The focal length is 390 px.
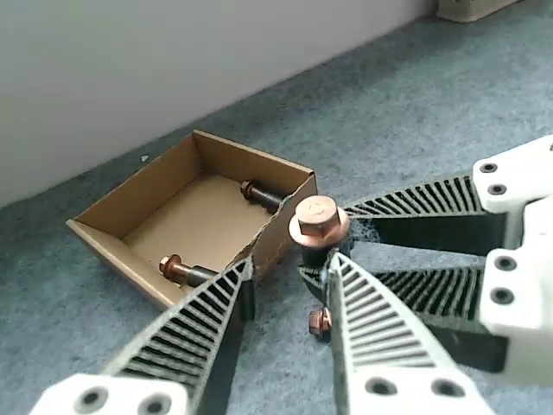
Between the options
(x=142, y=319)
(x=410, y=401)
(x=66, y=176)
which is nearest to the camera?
(x=410, y=401)

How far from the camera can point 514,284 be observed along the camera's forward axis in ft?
0.32

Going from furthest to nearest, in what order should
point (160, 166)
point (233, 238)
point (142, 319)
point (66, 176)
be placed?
point (66, 176), point (160, 166), point (233, 238), point (142, 319)

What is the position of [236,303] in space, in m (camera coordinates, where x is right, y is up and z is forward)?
(-0.011, -0.027, 0.110)

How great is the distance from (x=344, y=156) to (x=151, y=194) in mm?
196

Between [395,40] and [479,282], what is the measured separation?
1.773ft

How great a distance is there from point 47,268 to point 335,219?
0.32 m

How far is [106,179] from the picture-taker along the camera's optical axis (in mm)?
433

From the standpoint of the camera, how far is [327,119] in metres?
0.45

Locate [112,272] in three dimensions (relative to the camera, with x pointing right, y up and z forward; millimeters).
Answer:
(-140, -56, 335)

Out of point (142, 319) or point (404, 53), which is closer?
point (142, 319)

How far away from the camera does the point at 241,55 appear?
19.61 inches

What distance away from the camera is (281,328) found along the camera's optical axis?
273 mm

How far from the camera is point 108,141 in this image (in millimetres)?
482

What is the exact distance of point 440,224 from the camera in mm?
134

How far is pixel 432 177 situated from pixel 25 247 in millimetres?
389

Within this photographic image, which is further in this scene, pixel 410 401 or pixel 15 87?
pixel 15 87

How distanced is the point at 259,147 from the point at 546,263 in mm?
354

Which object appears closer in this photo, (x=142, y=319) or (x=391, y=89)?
(x=142, y=319)

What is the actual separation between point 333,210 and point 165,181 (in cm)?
29.6

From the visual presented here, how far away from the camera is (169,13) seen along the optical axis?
1.410 ft

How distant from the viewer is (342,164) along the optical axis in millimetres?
386

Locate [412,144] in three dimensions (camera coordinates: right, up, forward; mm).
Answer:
(136, 63, 391)
